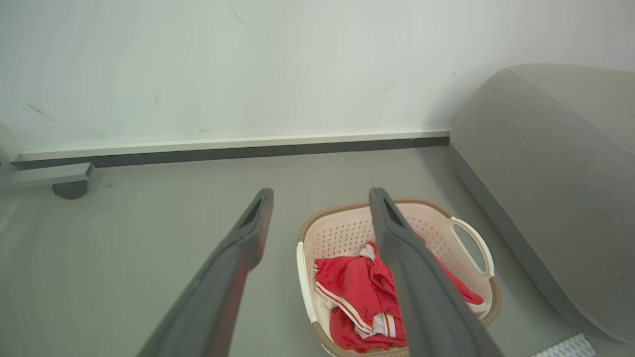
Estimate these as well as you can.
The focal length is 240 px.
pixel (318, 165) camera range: 73.8 centimeters.
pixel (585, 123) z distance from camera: 40.7 centimeters.
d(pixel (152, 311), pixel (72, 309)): 15.1 centimeters.
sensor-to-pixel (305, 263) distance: 39.8 centimeters.
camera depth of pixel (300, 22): 51.0 centimeters.
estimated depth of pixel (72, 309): 42.3 centimeters.
